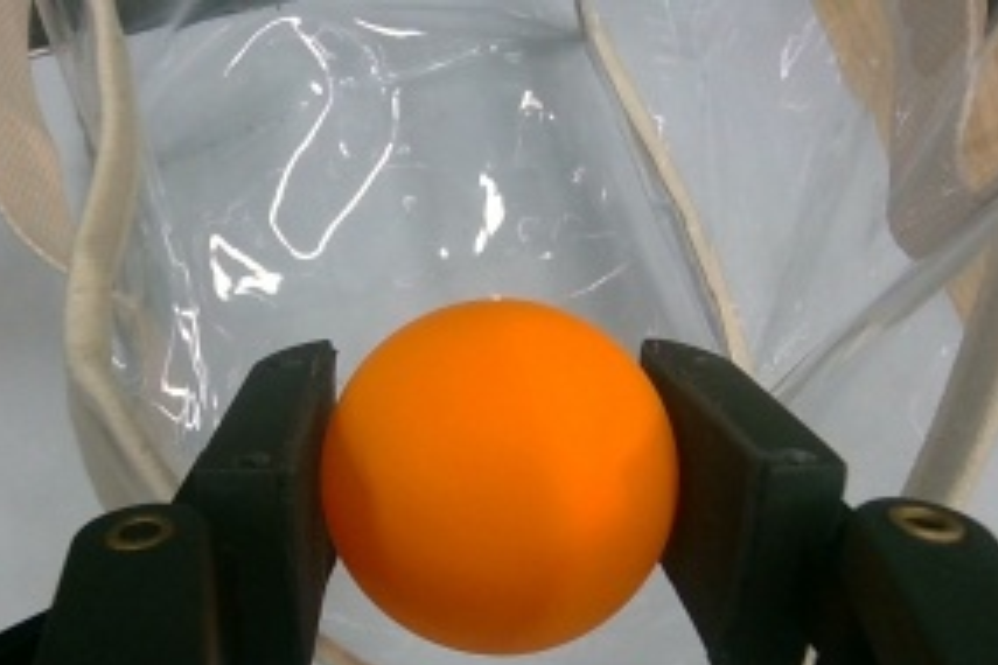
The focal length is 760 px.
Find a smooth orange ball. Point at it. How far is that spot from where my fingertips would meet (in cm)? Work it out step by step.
Where the fingertips would meet: pixel (493, 463), depth ≈ 11.2 cm
Smooth orange ball: pixel (499, 453), depth ≈ 8.5 cm
Forward = object depth - fingertip depth = 8.5 - 11.2 = -2.7 cm
Right of the fingertips ≈ -0.1 cm
Down from the fingertips ≈ -0.3 cm
Total distance = √(forward² + right² + down²) = √((-2.7)² + (-0.1)² + (-0.3)²) = 2.7 cm
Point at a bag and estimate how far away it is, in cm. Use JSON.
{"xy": [726, 173], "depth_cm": 33.8}
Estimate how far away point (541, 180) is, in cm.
34.3
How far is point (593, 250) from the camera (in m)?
0.33
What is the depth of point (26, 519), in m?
0.31
